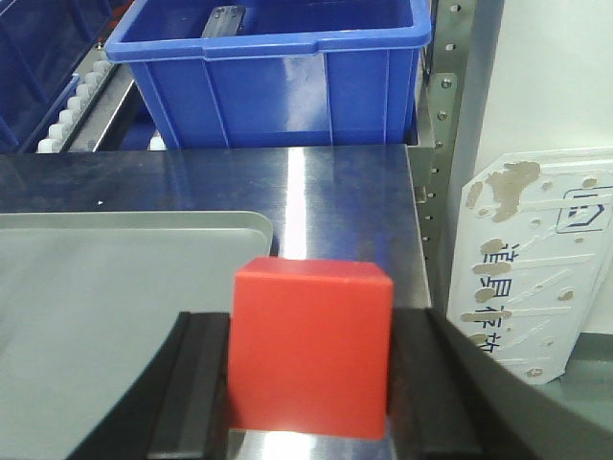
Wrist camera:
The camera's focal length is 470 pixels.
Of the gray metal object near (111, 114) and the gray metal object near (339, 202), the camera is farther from the gray metal object near (111, 114).
